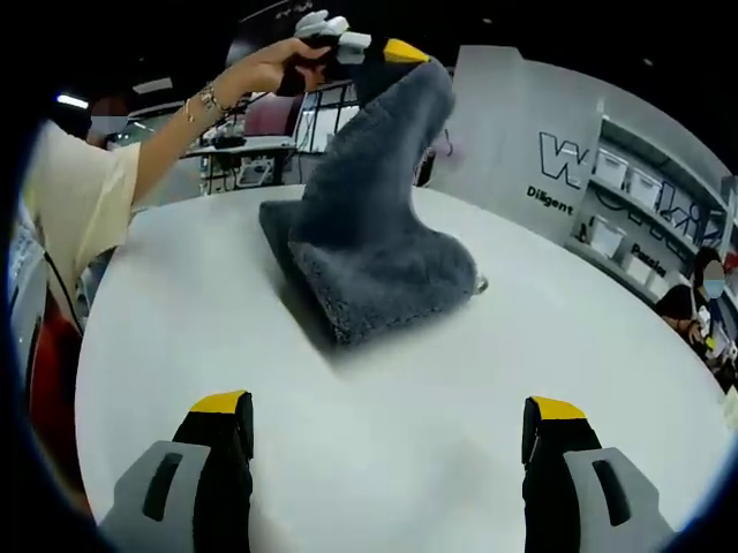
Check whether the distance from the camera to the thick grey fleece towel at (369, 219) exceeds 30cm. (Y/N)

N

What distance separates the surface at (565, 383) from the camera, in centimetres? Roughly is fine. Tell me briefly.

Around 18cm.

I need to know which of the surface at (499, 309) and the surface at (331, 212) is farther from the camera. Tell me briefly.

Farther: the surface at (499, 309)

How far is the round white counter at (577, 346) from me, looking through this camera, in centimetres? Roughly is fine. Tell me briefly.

About 23cm from the camera.

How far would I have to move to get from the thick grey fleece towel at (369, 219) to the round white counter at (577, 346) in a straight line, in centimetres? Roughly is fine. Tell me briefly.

About 30cm, straight-line.

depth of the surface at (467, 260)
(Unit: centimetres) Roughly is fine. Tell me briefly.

It's roughly 25cm from the lens.

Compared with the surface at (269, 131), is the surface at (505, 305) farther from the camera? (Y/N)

N

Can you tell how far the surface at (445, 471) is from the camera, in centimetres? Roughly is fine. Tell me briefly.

Roughly 11cm from the viewpoint.

